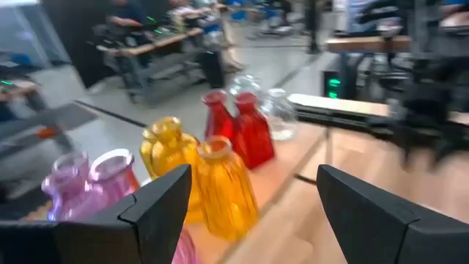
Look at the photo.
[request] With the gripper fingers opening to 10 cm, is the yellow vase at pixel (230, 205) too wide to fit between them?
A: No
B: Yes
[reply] A
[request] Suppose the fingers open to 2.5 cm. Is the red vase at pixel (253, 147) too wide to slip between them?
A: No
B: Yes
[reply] B
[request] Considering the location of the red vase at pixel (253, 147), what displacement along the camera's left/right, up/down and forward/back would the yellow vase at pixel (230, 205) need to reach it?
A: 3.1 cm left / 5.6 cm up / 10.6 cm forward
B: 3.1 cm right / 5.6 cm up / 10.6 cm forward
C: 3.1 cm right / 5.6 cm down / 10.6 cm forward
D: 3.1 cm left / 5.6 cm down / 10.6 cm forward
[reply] B
